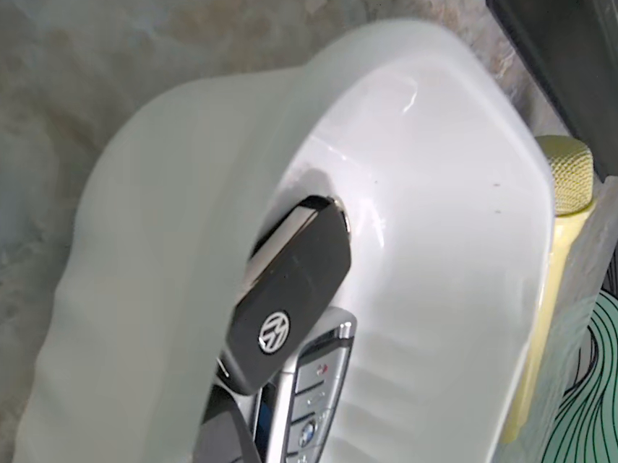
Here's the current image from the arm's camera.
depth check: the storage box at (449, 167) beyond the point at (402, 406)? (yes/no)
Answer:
no
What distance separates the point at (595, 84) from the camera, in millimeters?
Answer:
Estimated at 311 mm.
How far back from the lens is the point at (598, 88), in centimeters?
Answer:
About 31.7 cm.
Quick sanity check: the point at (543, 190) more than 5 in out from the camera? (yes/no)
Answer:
yes
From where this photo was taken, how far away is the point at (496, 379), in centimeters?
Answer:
Its depth is about 18.7 cm.
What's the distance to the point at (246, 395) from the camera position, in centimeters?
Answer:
Roughly 14.9 cm.
